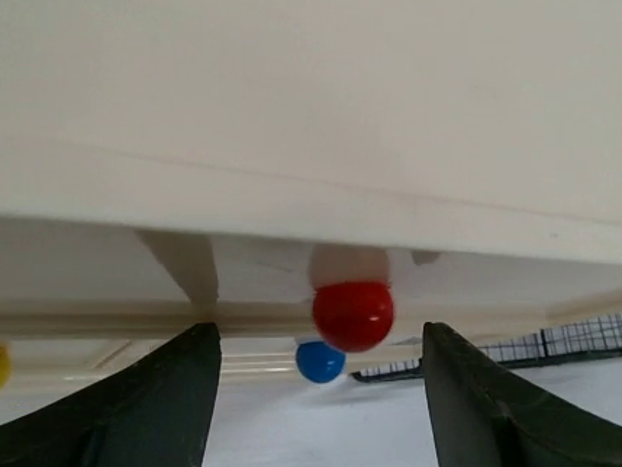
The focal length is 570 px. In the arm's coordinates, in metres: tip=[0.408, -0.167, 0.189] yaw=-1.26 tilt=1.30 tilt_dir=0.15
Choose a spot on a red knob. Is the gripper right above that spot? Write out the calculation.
Red knob: at (353, 313)
Where the gripper would land: (316, 333)
Error right in the picture ≈ -0.006 m (measured parallel to the ground, though from here the point appears right of the landing spot)
Error up in the picture ≈ -0.001 m
Picture right, in the arm's axes = (cos(yaw), sin(yaw)) = (cos(-1.26), sin(-1.26)) = (0.306, -0.952)
Picture up, in the arm's axes = (-sin(yaw), cos(yaw)) = (0.952, 0.306)
Move = error right × picture right + error up × picture up = -0.006 × (0.306, -0.952) + (-0.001) × (0.952, 0.306) = (-0.003, 0.005) m
Goal = tip + move = (0.408, -0.167) + (-0.003, 0.005) = (0.405, -0.162) m
Length of the move = √((-0.003)² + 0.005²) = 0.006 m
Lined up (within 0.02 m)? 0.006 < 0.02, so yes
